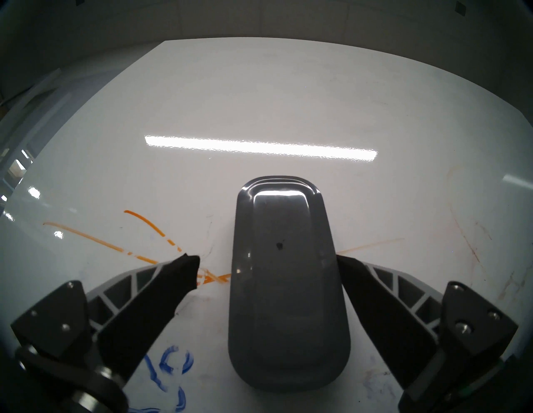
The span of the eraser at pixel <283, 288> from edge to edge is 5.4cm.
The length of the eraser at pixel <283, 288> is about 11.4cm.
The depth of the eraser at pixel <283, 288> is 9.4cm.
